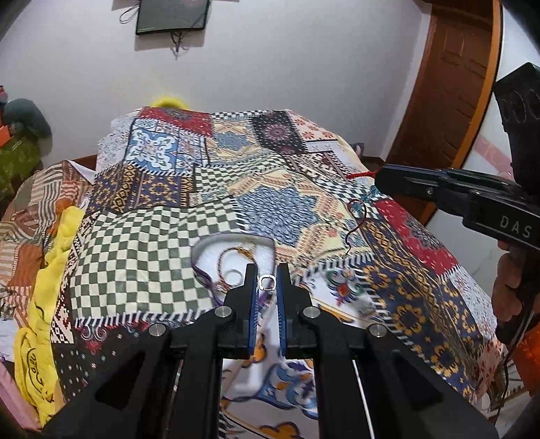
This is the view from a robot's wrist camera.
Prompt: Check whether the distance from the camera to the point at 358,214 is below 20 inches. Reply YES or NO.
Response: YES

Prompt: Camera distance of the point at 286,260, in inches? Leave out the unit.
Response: 10.7

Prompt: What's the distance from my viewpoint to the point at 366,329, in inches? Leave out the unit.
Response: 2.7

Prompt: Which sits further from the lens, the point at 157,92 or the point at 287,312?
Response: point at 157,92

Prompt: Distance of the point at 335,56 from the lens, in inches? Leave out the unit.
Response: 46.0

